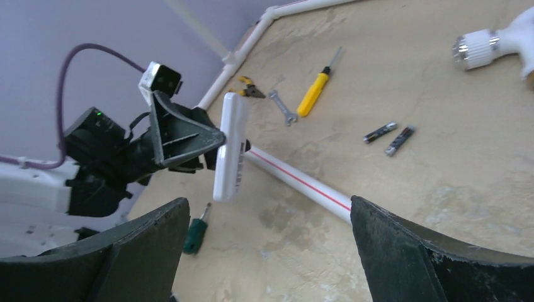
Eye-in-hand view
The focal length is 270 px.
Query: How far left or right of the fingertips is the white tap?
Result: right 221 mm
Query: Distance from the end of the fingers to the yellow-handled screwdriver, please.
Result: 349 mm
Query: In 3D, how far are the fingertips from the white pipe at (305,184)?
Result: 210 mm
Query: from the fingertips, is the silver wrench under 700 mm away
(Y/N)
Result: Y
Query: How far forward, along the gripper's axis, is the white tap from the tips of the jaws?
Result: 190 mm
